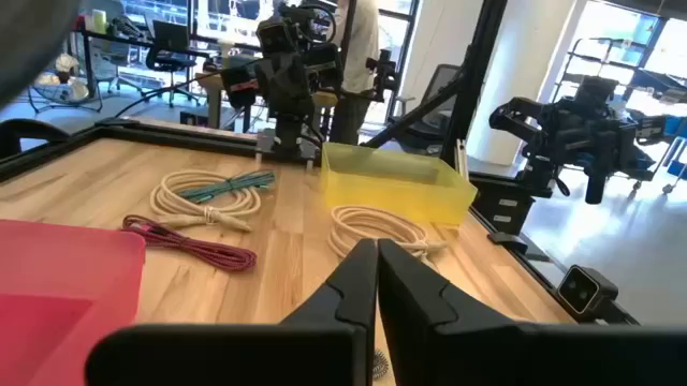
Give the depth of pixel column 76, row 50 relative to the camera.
Around 375.2 centimeters.
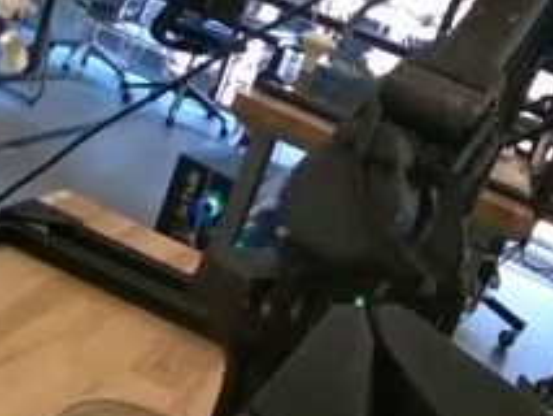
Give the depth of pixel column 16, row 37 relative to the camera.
Around 459.5 centimeters.
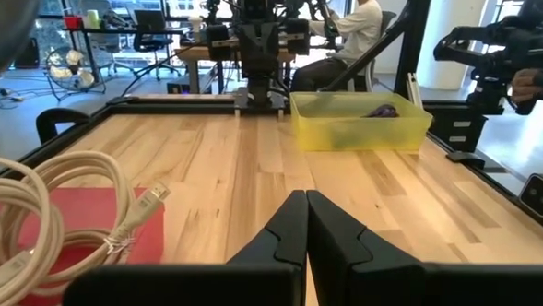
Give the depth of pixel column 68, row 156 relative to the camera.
Around 31.1 centimeters.
